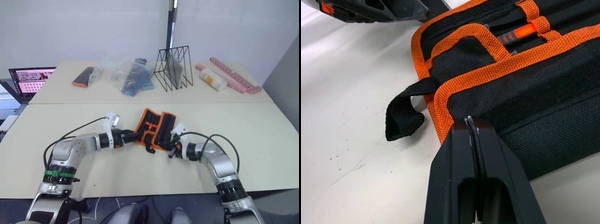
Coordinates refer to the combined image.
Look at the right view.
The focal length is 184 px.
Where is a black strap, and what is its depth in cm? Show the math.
Location: (402, 119)
Endpoints: (396, 96), (422, 122)
Size in the image = sqrt((422 - 396)^2 + (122 - 96)^2) = 37 px
Physical size ≈ 2.4 cm
Distance = focal length * physical size / size in the image = 184 * 2.4 / 37 = 11.9 cm
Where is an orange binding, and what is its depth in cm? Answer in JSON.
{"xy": [488, 77], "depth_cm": 11.2}
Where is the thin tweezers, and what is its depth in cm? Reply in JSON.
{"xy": [472, 128], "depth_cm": 8.8}
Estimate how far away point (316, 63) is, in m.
0.207
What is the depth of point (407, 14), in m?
0.153
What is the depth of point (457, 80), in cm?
11.3
